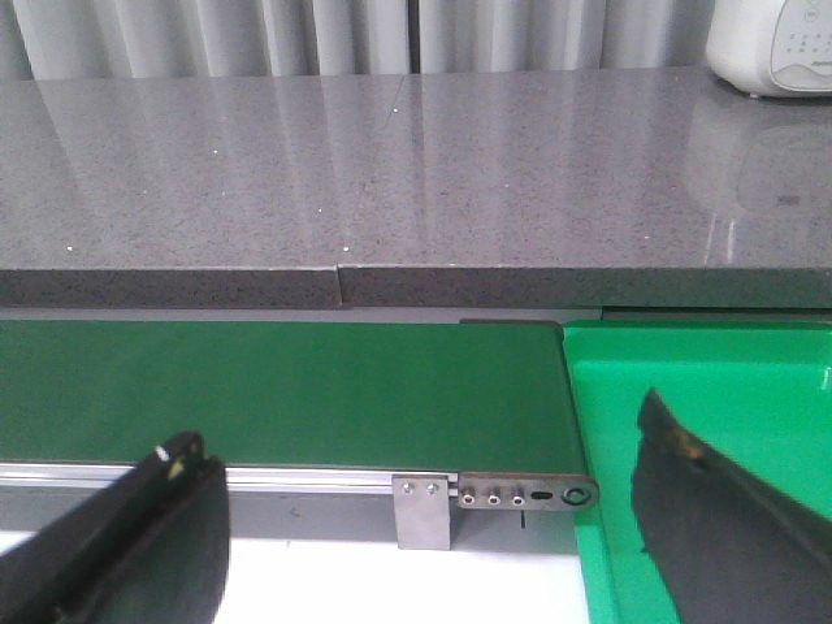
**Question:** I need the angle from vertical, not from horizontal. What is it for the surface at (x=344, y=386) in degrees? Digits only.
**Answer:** 89

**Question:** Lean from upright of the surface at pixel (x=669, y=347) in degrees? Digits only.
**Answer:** 6

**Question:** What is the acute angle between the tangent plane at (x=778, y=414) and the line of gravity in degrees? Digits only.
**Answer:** 89

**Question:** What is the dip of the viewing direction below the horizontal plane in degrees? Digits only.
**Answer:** 34

